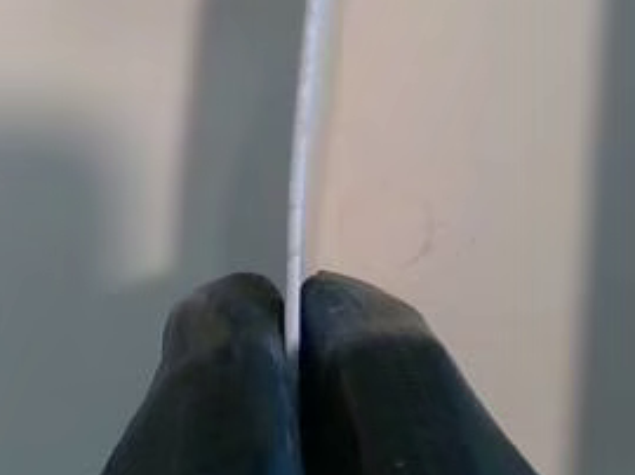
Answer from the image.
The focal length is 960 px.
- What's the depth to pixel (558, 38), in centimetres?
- About 13.4 cm
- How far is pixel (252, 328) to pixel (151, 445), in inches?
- About 0.5 in
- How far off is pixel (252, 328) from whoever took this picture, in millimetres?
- About 75 mm
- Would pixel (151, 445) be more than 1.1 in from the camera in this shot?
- Yes
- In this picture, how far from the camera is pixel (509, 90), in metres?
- About 0.133 m
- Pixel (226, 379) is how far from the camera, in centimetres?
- About 7.0 cm
